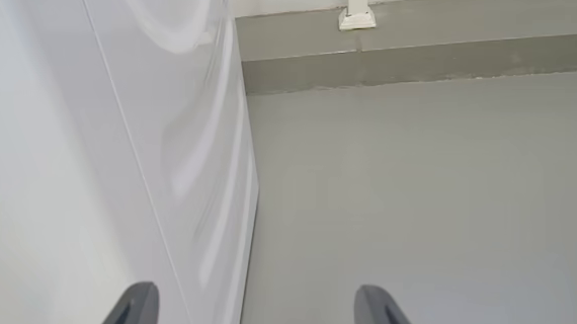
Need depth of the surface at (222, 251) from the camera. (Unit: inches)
16.6 in
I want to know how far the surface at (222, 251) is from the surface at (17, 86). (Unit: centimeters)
27.5 cm
